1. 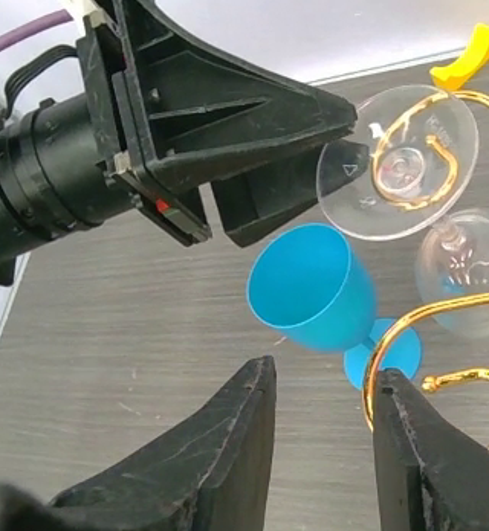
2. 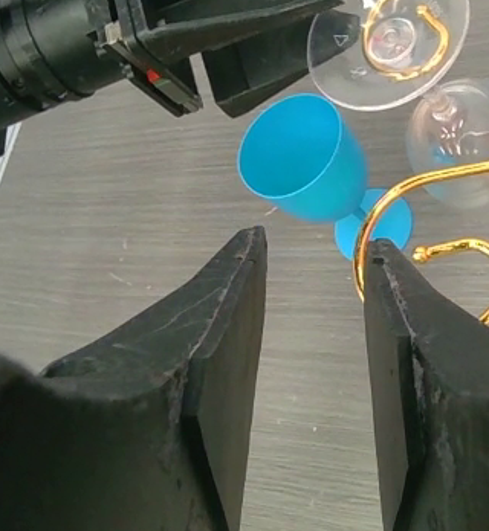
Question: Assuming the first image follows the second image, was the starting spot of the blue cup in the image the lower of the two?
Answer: no

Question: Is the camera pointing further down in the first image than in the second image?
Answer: no

